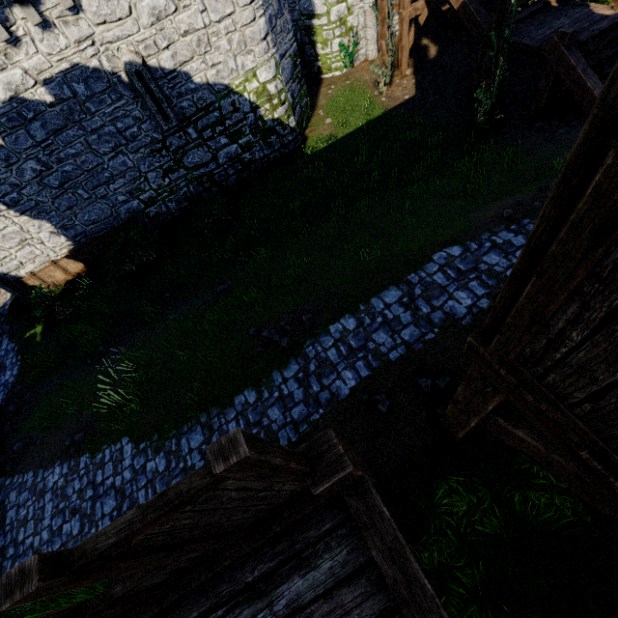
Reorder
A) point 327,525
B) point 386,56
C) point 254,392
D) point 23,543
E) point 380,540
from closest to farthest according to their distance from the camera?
point 380,540, point 327,525, point 254,392, point 23,543, point 386,56

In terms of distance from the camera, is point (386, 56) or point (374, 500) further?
point (386, 56)

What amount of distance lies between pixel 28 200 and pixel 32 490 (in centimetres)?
1010

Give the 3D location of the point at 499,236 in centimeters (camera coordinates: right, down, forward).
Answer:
(408, -156, 661)

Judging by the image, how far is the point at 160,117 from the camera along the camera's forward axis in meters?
11.7

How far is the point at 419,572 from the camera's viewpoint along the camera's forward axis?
8.57 feet

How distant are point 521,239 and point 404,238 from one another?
2.88 m

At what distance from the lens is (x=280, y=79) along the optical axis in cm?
1298

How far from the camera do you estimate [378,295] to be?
697 cm

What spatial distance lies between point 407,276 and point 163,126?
11261 millimetres

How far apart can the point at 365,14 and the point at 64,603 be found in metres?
24.9

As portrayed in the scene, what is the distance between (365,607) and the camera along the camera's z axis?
2646 millimetres

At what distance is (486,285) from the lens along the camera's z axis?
6.13 meters

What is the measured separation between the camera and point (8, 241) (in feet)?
40.4

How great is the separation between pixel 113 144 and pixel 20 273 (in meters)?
7.10

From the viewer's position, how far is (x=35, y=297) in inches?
492

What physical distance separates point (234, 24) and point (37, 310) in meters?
13.3

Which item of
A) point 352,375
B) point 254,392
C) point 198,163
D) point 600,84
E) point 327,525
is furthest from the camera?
point 198,163

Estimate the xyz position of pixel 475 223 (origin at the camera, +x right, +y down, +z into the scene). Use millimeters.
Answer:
(3919, -2010, 7270)

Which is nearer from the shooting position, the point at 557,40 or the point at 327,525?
the point at 327,525

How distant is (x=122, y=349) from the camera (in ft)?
32.7

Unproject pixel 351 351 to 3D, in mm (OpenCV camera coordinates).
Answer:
(900, 900, 6617)
